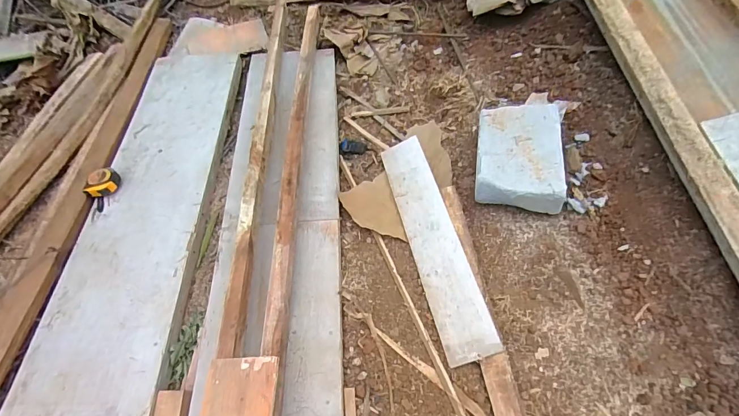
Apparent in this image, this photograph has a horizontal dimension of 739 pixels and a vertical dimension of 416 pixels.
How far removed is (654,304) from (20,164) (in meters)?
1.653

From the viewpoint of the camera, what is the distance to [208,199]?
1.070 m

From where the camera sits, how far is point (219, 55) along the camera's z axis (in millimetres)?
1377

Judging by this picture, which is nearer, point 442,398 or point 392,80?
point 442,398

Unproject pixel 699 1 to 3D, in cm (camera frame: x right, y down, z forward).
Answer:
(82.9, -51.7, 96.7)

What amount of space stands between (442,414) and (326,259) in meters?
0.410

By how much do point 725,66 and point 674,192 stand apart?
1.020ft

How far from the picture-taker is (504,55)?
4.187 feet

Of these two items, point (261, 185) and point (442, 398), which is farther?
point (261, 185)

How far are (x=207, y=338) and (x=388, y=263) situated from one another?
0.439m

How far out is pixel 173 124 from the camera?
1.204 meters

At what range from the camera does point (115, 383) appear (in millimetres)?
769

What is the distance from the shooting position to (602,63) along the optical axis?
111.6 cm

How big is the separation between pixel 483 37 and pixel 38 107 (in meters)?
1.534

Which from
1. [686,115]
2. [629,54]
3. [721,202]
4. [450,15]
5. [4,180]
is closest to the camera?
[721,202]

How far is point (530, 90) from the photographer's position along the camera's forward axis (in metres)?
1.151

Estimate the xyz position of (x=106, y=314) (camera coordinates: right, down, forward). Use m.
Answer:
(-0.581, 0.236, 0.851)

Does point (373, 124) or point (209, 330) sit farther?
point (373, 124)

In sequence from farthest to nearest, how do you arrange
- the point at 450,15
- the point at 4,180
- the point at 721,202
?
1. the point at 450,15
2. the point at 4,180
3. the point at 721,202

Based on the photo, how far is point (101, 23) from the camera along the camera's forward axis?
57.83 inches

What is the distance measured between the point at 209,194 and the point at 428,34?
0.978 metres

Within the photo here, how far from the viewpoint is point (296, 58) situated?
4.301 ft

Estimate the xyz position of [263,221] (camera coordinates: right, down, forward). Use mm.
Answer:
(-267, 34, 969)
